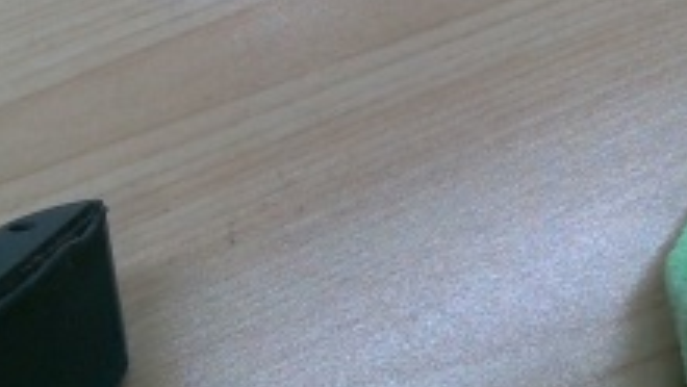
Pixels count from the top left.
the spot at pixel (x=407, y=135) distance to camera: 11.2 cm
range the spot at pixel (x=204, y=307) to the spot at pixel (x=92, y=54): 5.2 cm
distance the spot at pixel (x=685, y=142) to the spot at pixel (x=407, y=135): 4.6 cm
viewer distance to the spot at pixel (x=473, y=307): 9.8 cm
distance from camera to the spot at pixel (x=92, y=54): 12.3 cm
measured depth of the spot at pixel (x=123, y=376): 9.6 cm
